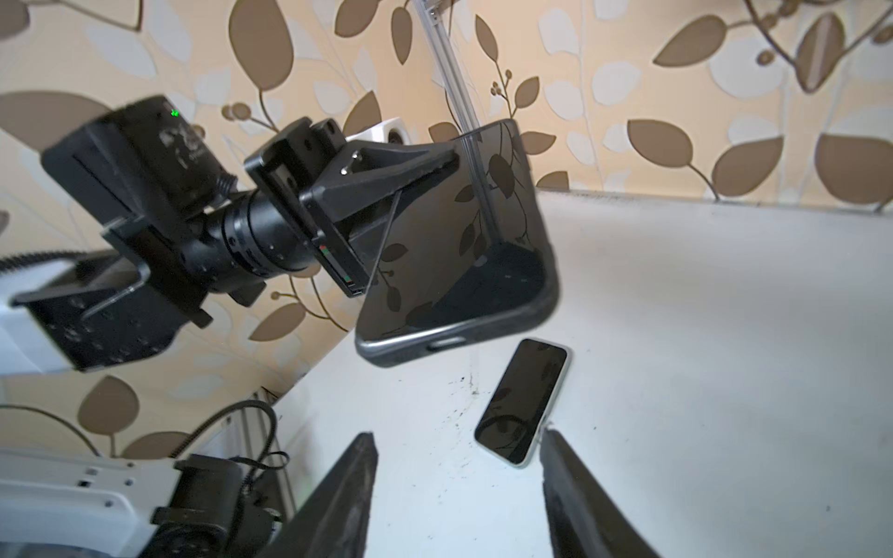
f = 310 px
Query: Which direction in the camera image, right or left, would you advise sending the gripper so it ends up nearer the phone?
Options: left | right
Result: right
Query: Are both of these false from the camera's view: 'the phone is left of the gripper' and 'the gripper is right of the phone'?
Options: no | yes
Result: yes
